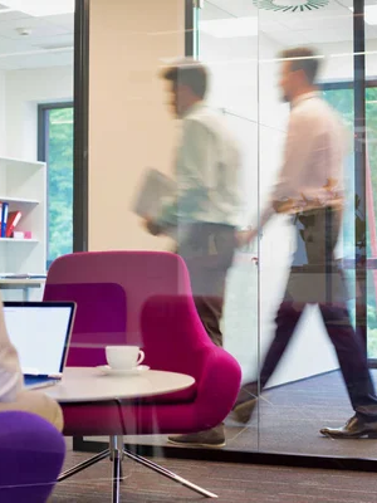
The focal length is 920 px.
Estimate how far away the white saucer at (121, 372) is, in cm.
225.4
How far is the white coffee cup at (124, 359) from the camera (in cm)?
232.4
